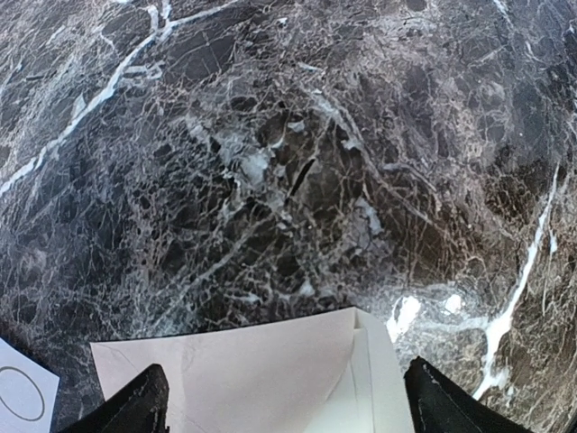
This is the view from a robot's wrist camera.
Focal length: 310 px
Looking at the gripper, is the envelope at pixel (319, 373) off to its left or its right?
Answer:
Hmm, right.
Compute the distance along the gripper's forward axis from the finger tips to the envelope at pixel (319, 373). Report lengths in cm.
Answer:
1.3 centimetres or so.
